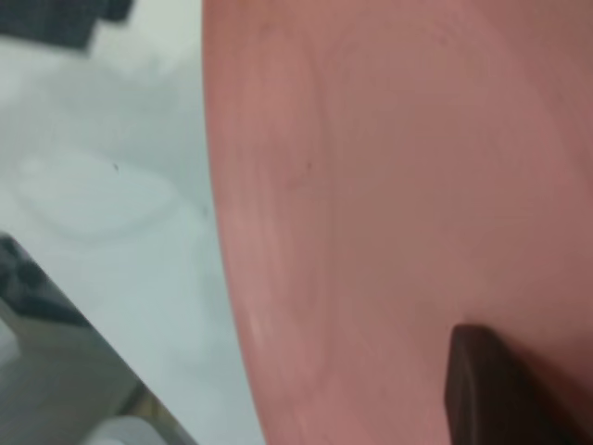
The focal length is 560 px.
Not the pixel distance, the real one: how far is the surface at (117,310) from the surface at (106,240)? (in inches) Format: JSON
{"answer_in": 2}

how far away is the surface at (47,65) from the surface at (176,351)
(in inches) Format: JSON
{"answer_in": 11}

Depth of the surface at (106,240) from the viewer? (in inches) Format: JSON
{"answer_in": 15}

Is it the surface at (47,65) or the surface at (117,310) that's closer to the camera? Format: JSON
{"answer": "surface at (117,310)"}

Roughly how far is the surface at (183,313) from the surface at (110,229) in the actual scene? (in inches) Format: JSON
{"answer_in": 3}

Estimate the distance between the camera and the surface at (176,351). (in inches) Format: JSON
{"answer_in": 13}

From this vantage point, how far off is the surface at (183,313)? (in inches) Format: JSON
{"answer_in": 13}

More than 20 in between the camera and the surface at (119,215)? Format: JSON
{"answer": false}

